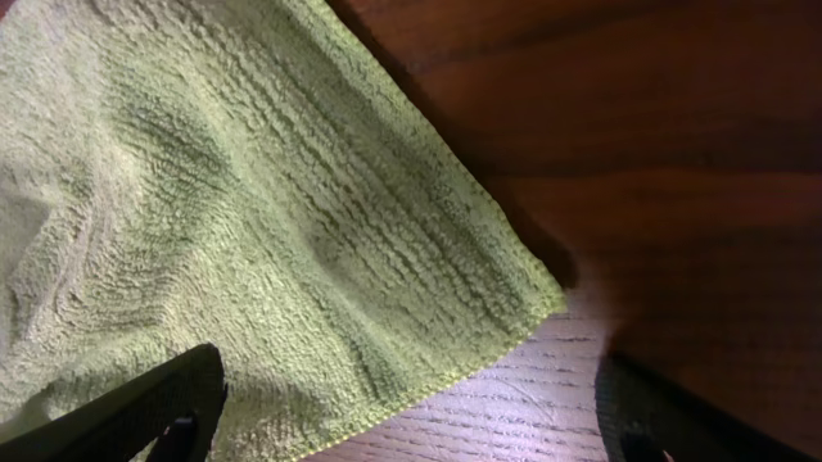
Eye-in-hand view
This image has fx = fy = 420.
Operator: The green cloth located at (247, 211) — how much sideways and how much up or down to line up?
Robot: 4.9 centimetres to the left, 2.3 centimetres up
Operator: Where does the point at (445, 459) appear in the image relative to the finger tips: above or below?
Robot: below
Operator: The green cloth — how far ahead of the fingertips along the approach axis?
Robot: about 4.6 centimetres
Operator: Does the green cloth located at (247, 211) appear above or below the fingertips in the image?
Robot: above
